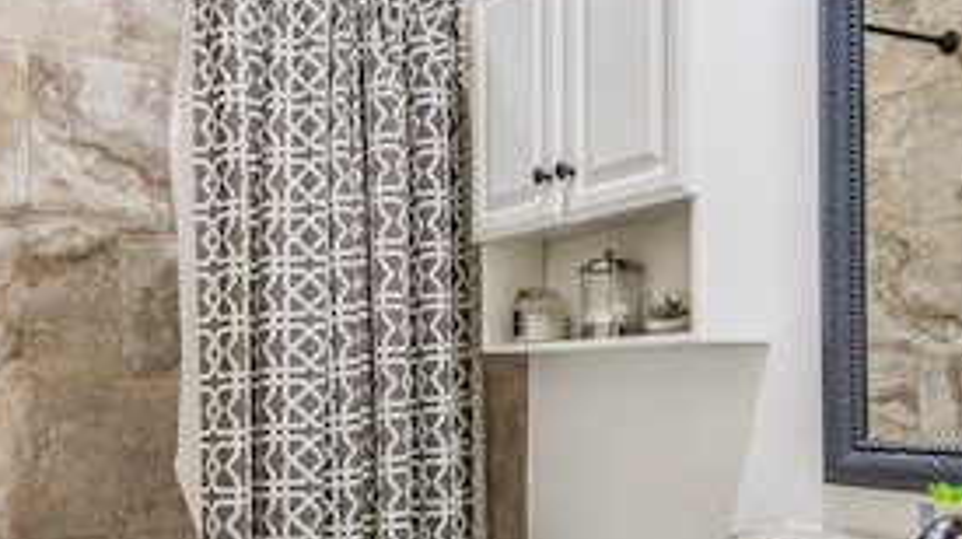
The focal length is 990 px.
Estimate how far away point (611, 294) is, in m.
1.729
